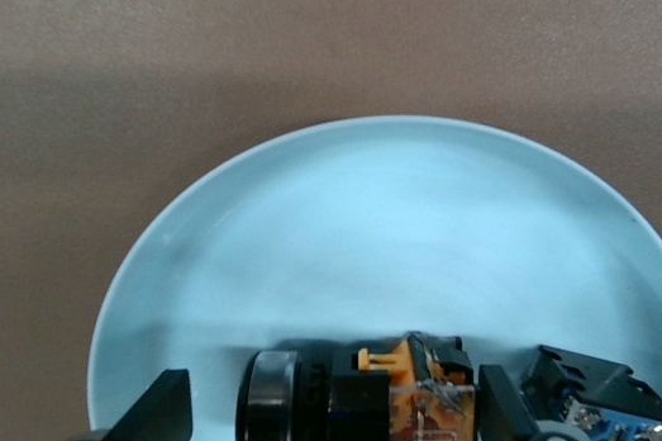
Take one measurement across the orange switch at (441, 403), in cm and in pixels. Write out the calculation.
Actual span ≈ 2.5 cm
Opposite edges: (389, 420), (474, 393)
Span in pixels = √((474 − 389)² + (420 − 393)²) = 89 px
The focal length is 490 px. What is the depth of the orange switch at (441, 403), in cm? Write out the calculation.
Distance from the camera = focal length × actual span / span in pixels = 490 × 2.5 / 89 = 13.8 cm
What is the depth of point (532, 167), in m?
0.14
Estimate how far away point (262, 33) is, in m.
0.14
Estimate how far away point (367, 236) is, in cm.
14.9
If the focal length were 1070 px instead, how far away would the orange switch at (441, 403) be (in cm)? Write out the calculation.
Distance from the camera = focal length × actual span / span in pixels = 1070 × 2.5 / 89 = 30.1 cm
